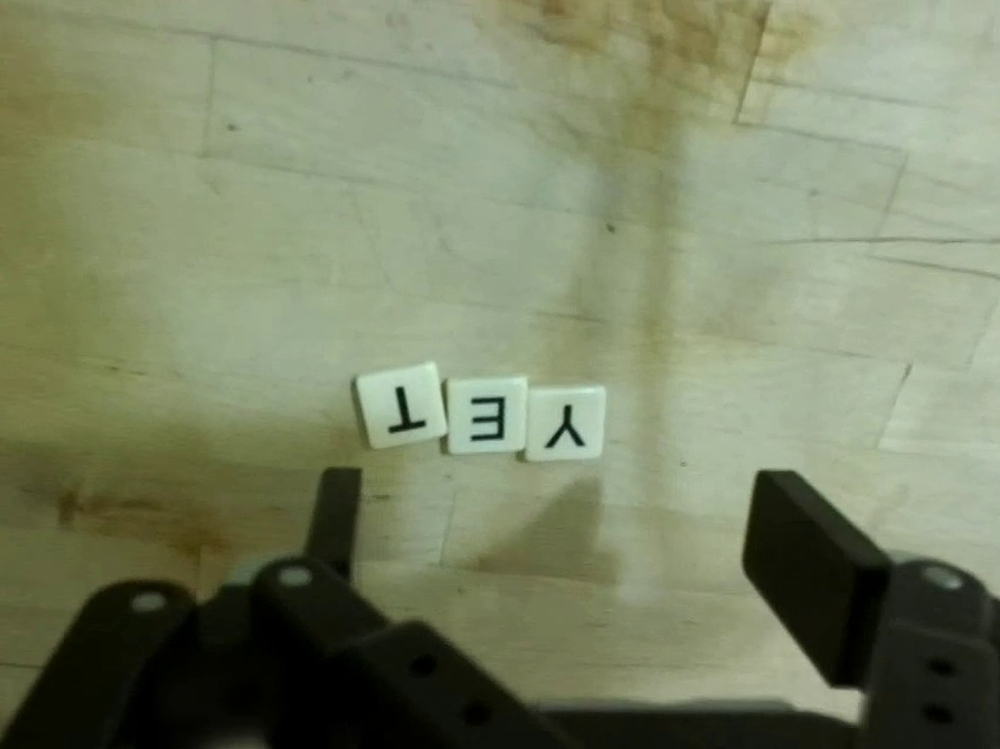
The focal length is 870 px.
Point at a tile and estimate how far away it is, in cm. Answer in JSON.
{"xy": [487, 399], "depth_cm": 20.7}
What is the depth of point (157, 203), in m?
0.18
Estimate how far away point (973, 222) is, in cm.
19.7
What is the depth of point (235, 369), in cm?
19.9
